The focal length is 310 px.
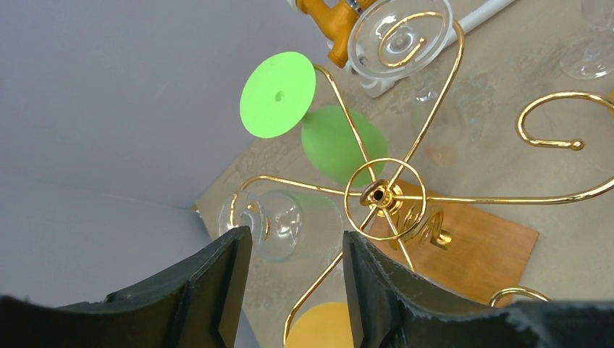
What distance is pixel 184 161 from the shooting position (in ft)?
2.176

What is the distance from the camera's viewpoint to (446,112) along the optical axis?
519 millimetres

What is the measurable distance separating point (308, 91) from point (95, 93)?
416 millimetres

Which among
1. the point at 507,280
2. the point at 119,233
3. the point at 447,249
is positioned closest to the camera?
the point at 507,280

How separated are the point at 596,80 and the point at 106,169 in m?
0.803

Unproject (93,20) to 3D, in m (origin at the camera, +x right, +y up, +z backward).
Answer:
(-0.294, 0.208, -0.416)

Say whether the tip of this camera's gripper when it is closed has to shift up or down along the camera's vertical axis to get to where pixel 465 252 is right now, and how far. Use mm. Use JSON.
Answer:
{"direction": "down", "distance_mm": 86}

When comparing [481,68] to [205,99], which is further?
[205,99]

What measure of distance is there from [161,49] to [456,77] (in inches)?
19.02

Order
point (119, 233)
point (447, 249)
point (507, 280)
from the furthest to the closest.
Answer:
1. point (119, 233)
2. point (447, 249)
3. point (507, 280)

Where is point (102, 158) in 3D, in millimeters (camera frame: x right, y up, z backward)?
(-377, 30, -559)

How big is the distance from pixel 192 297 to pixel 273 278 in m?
0.561

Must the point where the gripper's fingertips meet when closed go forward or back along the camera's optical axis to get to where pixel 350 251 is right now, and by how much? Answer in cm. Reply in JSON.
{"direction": "back", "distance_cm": 3.7}

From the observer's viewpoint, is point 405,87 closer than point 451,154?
No

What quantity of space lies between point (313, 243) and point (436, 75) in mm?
373

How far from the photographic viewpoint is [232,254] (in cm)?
11.0

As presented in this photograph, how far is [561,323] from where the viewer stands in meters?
0.031

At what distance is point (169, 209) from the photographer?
718 millimetres

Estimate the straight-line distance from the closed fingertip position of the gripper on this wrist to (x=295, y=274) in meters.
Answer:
0.467

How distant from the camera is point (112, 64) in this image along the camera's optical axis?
0.464 m

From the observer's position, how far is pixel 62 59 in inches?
16.85

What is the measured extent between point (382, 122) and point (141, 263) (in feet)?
1.656

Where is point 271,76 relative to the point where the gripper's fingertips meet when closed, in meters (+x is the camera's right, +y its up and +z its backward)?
(-0.026, 0.107, -0.113)

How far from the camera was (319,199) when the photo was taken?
0.597 metres

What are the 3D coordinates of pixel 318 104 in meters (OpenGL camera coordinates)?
(0.016, 0.148, -0.654)

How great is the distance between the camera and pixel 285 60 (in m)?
0.256

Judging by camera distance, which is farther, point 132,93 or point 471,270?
point 132,93
